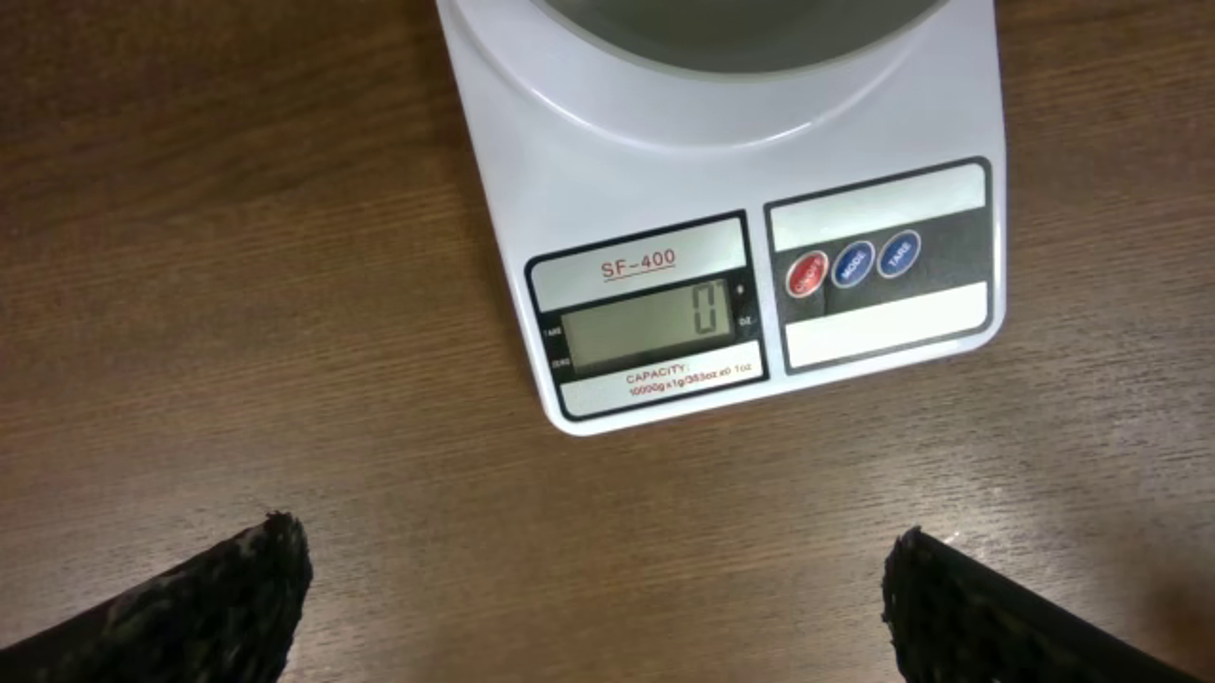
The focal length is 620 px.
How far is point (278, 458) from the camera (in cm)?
22.2
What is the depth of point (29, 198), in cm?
20.3
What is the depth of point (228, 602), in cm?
7.5
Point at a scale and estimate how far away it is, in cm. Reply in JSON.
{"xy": [739, 209], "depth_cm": 18.3}
